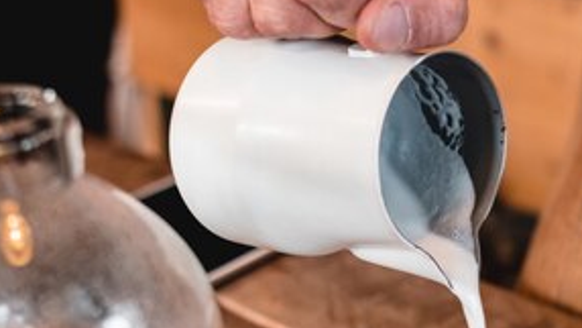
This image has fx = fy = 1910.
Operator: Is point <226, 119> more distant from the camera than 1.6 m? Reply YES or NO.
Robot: NO.
